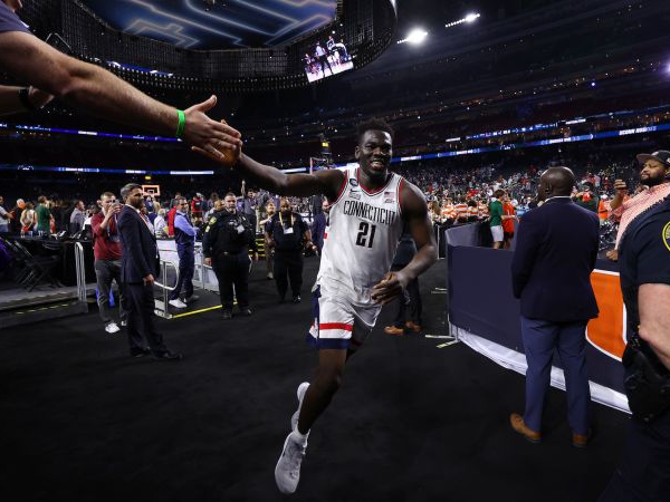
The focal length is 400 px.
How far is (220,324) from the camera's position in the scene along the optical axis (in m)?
7.32

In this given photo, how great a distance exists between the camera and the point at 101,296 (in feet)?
22.8

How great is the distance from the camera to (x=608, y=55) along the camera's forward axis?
29.5 metres

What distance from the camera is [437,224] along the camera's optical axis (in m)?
15.3

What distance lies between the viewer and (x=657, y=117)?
94.2 ft

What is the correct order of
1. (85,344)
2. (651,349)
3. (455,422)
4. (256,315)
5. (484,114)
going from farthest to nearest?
1. (484,114)
2. (256,315)
3. (85,344)
4. (455,422)
5. (651,349)

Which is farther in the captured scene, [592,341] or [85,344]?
[85,344]

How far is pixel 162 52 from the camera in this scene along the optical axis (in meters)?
17.2

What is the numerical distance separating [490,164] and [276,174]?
39.9 meters

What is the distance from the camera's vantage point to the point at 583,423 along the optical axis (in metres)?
3.29

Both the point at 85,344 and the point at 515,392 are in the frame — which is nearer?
the point at 515,392

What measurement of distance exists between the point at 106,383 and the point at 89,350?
1.48 meters

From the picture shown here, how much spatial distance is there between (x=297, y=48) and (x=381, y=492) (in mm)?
17974

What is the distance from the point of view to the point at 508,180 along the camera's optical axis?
35055 millimetres

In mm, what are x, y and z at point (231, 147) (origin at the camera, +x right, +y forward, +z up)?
(-439, 1686, 440)

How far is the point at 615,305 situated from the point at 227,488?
407 centimetres

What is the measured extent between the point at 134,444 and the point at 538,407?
352cm

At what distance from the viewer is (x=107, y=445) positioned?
3.46m

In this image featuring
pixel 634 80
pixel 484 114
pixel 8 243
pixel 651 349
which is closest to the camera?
pixel 651 349

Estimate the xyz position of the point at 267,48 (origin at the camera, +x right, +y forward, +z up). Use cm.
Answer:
(-304, 1788, 916)

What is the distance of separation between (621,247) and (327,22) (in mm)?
16208

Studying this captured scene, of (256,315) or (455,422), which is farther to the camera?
(256,315)

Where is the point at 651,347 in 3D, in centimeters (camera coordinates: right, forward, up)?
(133, 166, -41)
